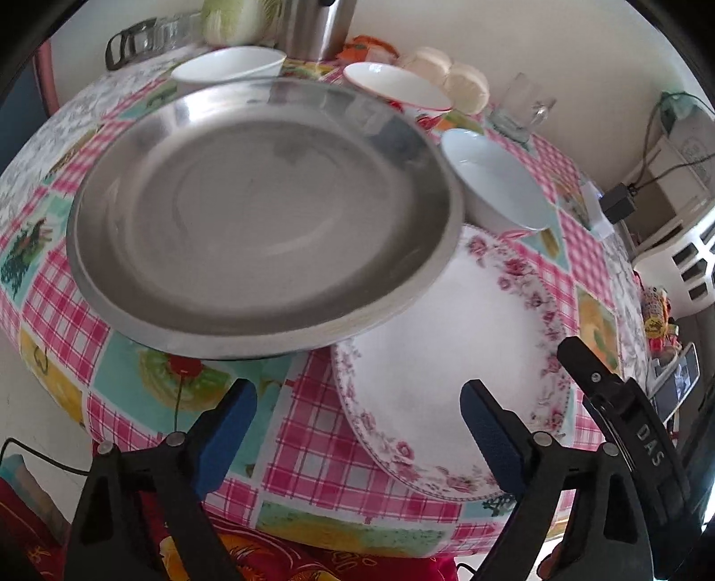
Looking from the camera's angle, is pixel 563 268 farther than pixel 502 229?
Yes

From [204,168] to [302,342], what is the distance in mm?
147

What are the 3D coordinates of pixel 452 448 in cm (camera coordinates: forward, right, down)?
(14.0, 5.7, 8.3)

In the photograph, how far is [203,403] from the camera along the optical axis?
0.122m

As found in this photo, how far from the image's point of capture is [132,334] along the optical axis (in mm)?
70

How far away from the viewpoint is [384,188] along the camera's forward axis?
0.168 metres

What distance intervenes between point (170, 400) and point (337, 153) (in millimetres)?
190

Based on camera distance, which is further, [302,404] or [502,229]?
[502,229]

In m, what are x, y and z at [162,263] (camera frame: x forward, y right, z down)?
(0.116, -0.102, -0.023)

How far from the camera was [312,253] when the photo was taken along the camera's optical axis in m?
0.139

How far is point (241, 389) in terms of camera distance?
0.091 metres

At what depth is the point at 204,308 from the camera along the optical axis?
11.5 centimetres

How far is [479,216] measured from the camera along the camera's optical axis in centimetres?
17.3

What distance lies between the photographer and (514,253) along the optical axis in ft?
0.600

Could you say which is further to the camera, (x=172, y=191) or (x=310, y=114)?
(x=310, y=114)

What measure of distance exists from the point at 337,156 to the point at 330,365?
14.1 cm

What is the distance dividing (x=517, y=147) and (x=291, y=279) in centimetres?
43.2
